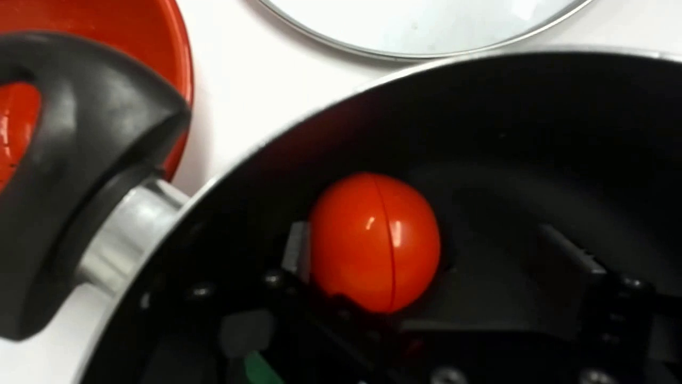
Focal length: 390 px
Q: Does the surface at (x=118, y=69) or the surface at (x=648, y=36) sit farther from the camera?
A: The surface at (x=648, y=36).
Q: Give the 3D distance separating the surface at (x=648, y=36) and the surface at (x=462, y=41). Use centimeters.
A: 9.1 cm.
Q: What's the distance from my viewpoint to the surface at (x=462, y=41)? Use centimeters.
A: 20.0 cm.
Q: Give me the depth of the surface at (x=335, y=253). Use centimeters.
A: 14.7 cm.
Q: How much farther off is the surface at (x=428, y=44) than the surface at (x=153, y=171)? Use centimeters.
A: 8.8 cm.
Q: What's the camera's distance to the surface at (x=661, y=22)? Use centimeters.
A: 19.5 cm.
